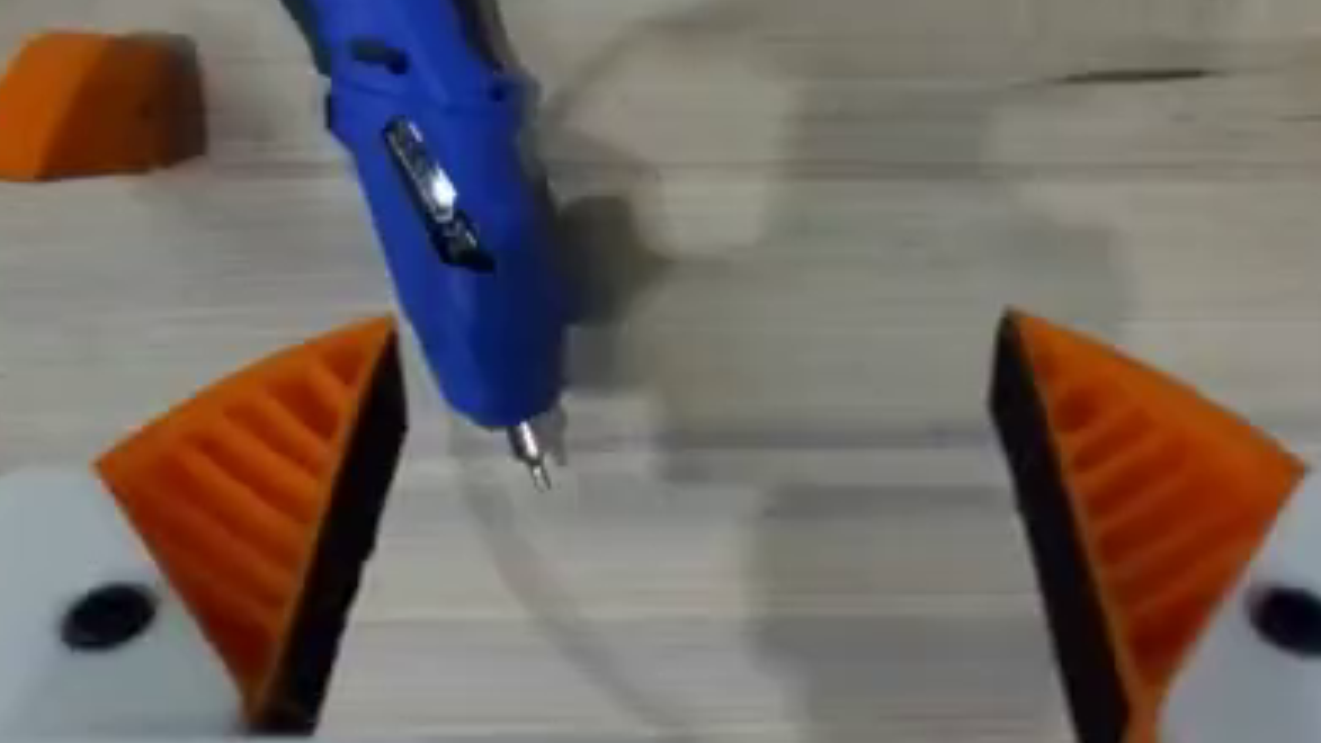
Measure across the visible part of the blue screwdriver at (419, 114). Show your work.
Physical size ≈ 5.3 cm
Opposite edges: (346, 144), (518, 74)
Size in the image = √((518 - 346)² + (144 - 74)²) = 186 px
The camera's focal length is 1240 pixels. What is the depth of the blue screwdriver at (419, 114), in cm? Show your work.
Depth = focal length · physical size / size in the image = 1240 · 5.3 / 186 = 35.3 cm
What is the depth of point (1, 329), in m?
0.392
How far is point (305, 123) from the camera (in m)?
0.387
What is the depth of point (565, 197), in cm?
39.2
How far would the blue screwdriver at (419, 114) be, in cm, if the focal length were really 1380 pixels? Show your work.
Depth = focal length · physical size / size in the image = 1380 · 5.3 / 186 = 39.3 cm
